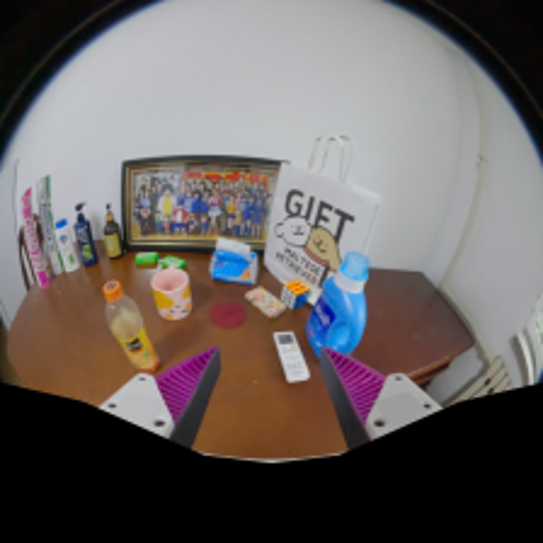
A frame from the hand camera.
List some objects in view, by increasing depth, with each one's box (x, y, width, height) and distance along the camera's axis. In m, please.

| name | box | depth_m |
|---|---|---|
| orange drink bottle | [102, 281, 58, 92] | 0.273 |
| blue detergent bottle | [305, 252, 66, 104] | 0.392 |
| white remote control | [274, 332, 36, 51] | 0.408 |
| yellow and white cup | [150, 267, 42, 53] | 0.514 |
| white gift bag | [264, 136, 117, 167] | 0.524 |
| red round coaster | [211, 303, 36, 27] | 0.527 |
| rubik's cube | [281, 279, 29, 31] | 0.559 |
| blue tissue pack | [211, 250, 46, 34] | 0.631 |
| green box | [136, 252, 22, 15] | 0.642 |
| framed group photo | [121, 155, 160, 97] | 0.676 |

